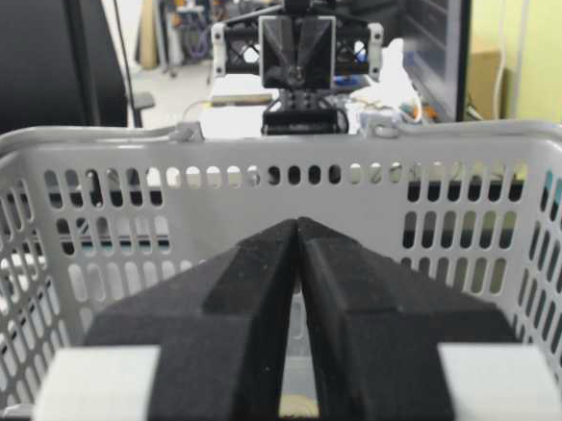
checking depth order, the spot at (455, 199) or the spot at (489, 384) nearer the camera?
The spot at (489, 384).
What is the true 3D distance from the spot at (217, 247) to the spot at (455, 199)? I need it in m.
0.157m.
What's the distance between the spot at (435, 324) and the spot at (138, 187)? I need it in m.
0.327m.
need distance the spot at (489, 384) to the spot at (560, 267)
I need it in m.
0.321m.
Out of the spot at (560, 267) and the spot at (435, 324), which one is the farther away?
The spot at (560, 267).
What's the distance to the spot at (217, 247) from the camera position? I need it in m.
0.420m.
